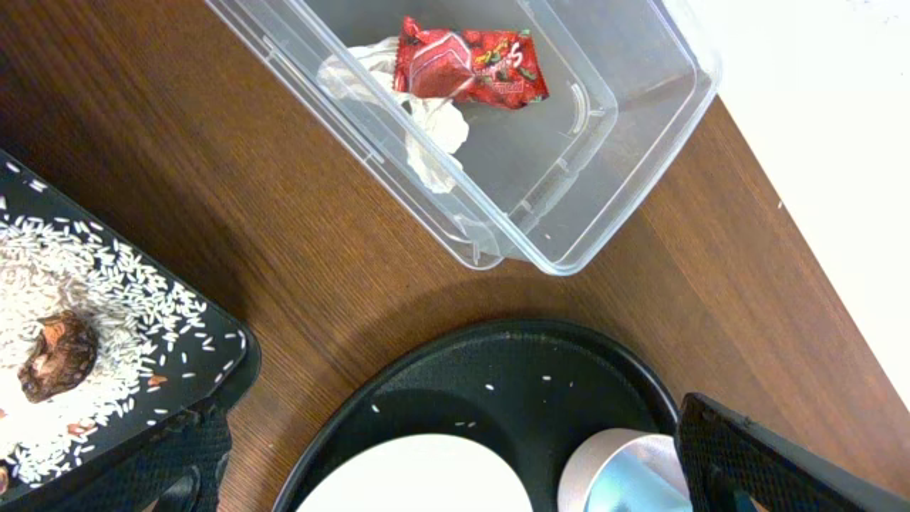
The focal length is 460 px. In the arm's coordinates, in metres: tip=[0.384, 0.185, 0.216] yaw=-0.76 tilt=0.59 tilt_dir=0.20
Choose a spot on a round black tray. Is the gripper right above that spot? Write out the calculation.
Round black tray: pixel (573, 384)
Spot straight below the gripper: (333, 312)
Error right in the picture: about 0.189 m
Error up in the picture: about -0.064 m
Picture right, in the arm's axes = (cos(yaw), sin(yaw)) = (cos(-0.76), sin(-0.76)) = (0.725, -0.689)
Picture up, in the arm's axes = (-sin(yaw), cos(yaw)) = (0.689, 0.725)
Move = error right * picture right + error up * picture up = 0.189 * (0.725, -0.689) + (-0.064) * (0.689, 0.725) = (0.093, -0.177) m
Goal = tip + move = (0.384, 0.185) + (0.093, -0.177) = (0.477, 0.008) m
Distance to move = sqrt(0.093^2 + (-0.177)^2) = 0.200 m
Lined up (within 0.02 m)? 0.200 >= 0.02, so no
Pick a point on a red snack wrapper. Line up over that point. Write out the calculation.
Red snack wrapper: pixel (469, 64)
Spot straight below the gripper: (333, 312)
Error right in the picture: about 0.082 m
Error up in the picture: about 0.165 m
Picture right, in the arm's axes = (cos(yaw), sin(yaw)) = (cos(-0.76), sin(-0.76)) = (0.725, -0.689)
Picture up, in the arm's axes = (-sin(yaw), cos(yaw)) = (0.689, 0.725)
Move = error right * picture right + error up * picture up = 0.082 * (0.725, -0.689) + 0.165 * (0.689, 0.725) = (0.173, 0.063) m
Goal = tip + move = (0.384, 0.185) + (0.173, 0.063) = (0.557, 0.248) m
Distance to move = sqrt(0.173^2 + 0.063^2) = 0.184 m
Lined up before the move (within 0.02 m)? 0.184 >= 0.02, so no
